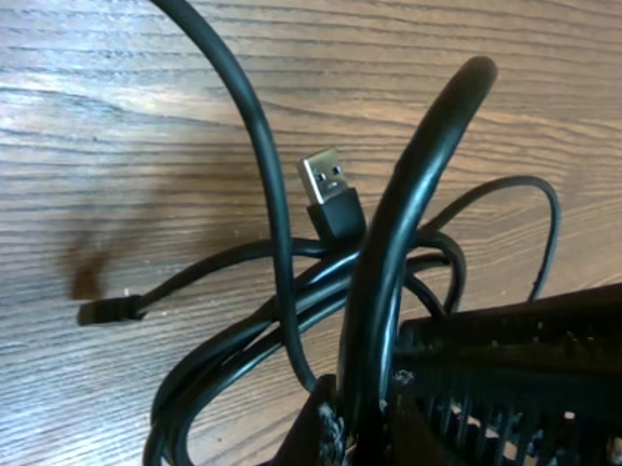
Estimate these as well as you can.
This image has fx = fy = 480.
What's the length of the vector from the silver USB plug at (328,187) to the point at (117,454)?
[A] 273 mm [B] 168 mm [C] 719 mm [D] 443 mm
B
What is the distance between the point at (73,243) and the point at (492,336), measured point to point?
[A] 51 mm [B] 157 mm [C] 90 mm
B
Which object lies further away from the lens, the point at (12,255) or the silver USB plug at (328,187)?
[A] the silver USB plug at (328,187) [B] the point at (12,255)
B
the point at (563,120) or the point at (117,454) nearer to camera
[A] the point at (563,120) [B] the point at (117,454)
B
